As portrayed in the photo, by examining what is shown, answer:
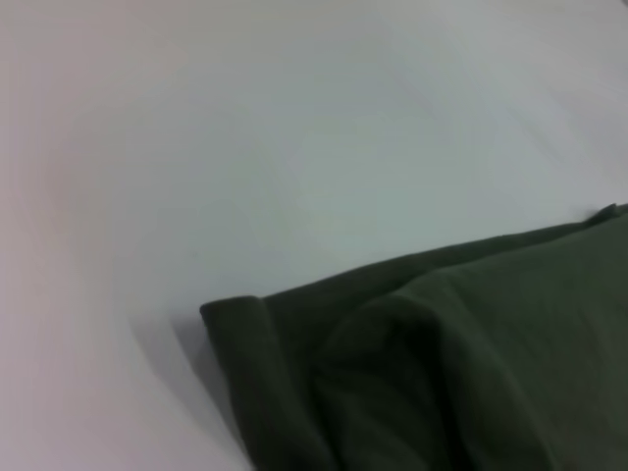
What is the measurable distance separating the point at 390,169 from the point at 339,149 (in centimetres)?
3.3

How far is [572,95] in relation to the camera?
540 mm

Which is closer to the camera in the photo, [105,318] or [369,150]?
[105,318]

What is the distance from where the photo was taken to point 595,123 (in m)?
0.524

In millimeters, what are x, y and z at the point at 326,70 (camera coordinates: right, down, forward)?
(12, -107, 378)

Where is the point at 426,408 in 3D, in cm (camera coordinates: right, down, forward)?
(4.4, 6.3, 22.2)

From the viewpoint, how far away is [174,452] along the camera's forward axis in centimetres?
19.3

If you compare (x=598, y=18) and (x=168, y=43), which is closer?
(x=168, y=43)

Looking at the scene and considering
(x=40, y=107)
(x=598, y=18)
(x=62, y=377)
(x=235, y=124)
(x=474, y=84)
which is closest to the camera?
(x=62, y=377)

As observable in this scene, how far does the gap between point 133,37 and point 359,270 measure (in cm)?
16.9

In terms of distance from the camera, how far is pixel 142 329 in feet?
0.702

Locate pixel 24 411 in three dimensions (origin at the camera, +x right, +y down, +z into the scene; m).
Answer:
(-0.085, 0.052, 0.181)

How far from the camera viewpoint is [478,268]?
28.5cm

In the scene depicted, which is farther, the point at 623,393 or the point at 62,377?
the point at 623,393

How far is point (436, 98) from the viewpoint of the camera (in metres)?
0.421

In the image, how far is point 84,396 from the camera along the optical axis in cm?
19.1

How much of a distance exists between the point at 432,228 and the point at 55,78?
201 millimetres

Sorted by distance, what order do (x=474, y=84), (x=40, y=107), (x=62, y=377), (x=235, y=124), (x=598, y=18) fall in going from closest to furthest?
1. (x=62, y=377)
2. (x=40, y=107)
3. (x=235, y=124)
4. (x=474, y=84)
5. (x=598, y=18)

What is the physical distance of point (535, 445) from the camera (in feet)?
0.720

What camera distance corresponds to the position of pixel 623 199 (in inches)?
17.91

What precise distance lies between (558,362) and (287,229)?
0.135 metres

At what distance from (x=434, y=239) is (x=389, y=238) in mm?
31

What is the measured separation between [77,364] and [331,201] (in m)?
0.149
